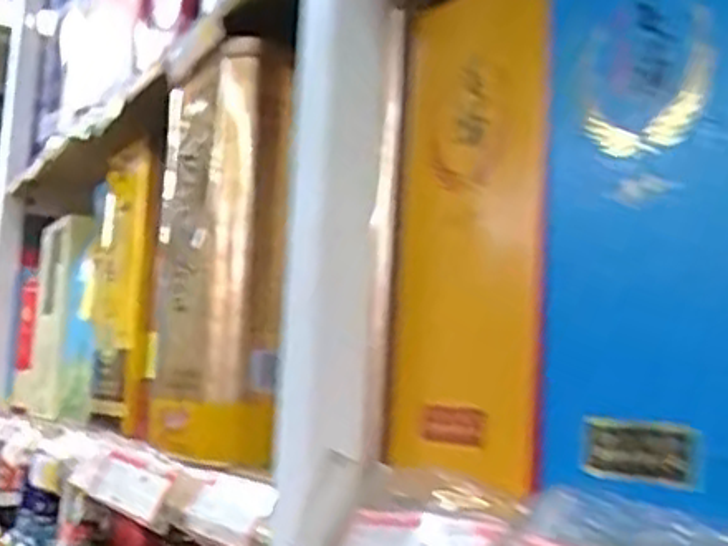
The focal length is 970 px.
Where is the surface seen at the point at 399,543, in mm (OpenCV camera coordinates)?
(14, 106, 381)

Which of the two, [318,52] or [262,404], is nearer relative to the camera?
[318,52]

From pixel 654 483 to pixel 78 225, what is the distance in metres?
0.852

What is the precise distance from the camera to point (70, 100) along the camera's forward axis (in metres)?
1.172

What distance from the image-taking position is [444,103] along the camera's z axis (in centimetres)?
45.0

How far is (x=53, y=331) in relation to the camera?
1074mm

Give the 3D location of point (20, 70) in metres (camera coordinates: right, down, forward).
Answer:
(-0.457, -0.270, 1.283)

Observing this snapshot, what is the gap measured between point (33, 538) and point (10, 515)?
0.054 meters

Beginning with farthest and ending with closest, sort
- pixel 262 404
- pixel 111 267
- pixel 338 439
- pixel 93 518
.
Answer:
pixel 93 518 → pixel 111 267 → pixel 262 404 → pixel 338 439

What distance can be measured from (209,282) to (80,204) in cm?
56.3

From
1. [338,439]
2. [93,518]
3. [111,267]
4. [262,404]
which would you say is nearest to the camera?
[338,439]

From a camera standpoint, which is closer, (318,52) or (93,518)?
(318,52)

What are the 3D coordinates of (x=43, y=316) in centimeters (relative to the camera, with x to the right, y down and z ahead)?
(-36.7, 5.0, 110.6)

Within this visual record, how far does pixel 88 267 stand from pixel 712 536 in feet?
2.622

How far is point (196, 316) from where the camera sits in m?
0.611

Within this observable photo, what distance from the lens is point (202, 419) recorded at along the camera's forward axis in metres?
0.590

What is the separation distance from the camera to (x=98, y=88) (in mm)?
1126

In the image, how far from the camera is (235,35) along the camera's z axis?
0.592 m

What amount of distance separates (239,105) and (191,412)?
0.196m

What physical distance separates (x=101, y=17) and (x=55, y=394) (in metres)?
0.440

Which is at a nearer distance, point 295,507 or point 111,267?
point 295,507

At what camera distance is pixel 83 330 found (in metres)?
0.988

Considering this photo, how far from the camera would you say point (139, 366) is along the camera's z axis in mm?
808
